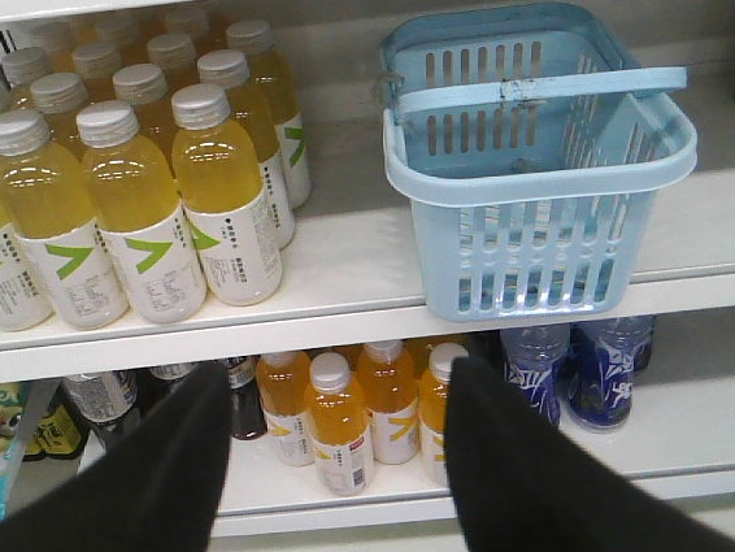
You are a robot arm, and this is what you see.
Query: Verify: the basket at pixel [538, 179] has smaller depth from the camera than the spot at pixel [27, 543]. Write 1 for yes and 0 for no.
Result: 0
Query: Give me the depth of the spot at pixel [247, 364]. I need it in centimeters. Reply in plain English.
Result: The depth at the spot at pixel [247, 364] is 72 cm.
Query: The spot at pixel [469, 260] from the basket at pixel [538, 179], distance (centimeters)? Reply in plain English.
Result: The straight-line distance between the spot at pixel [469, 260] and the basket at pixel [538, 179] is 9 cm.
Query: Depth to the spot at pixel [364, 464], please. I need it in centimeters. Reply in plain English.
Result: The estimated depth of the spot at pixel [364, 464] from the camera is 71 cm.
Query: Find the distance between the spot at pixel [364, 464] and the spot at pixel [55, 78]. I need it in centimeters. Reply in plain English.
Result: Going straight from the spot at pixel [364, 464] to the spot at pixel [55, 78] covers 49 cm.
